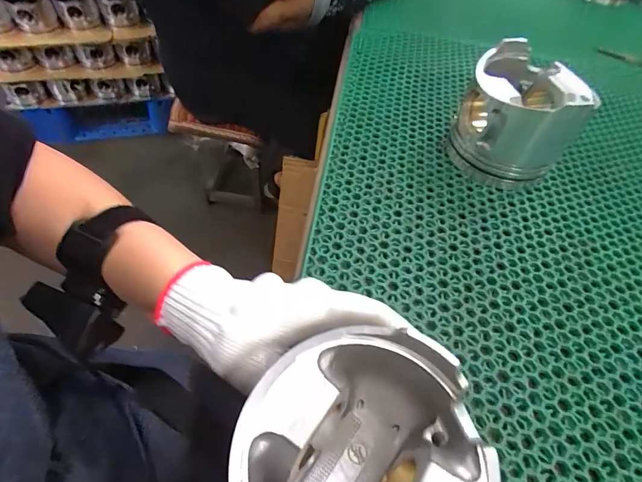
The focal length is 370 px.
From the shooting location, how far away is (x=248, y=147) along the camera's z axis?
958 millimetres

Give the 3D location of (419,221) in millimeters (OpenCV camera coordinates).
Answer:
(94, -18, 359)

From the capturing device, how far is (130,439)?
0.322m

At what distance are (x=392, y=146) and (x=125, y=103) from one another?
1.148 meters

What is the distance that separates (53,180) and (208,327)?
167 millimetres

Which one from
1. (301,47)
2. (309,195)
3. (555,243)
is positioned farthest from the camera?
(309,195)

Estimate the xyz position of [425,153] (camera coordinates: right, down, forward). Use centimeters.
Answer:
(11.8, -9.9, 42.6)

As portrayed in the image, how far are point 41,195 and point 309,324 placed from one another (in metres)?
0.210

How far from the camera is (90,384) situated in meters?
0.340

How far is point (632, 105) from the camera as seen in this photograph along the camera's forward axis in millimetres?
552

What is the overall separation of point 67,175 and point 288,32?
49.0 centimetres

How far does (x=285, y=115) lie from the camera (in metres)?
0.858

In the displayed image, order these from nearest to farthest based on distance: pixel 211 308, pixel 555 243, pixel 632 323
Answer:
pixel 211 308
pixel 632 323
pixel 555 243

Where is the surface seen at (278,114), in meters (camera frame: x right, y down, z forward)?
(-0.099, -0.289, 0.858)

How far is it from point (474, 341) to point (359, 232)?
0.132 meters

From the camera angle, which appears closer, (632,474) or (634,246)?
(632,474)

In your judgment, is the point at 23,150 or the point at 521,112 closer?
the point at 23,150

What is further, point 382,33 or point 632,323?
point 382,33

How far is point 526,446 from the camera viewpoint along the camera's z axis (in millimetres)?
245

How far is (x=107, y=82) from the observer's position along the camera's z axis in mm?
1178

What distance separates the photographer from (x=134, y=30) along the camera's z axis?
1.086m

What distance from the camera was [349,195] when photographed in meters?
0.371

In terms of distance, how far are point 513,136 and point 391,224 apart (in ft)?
0.459
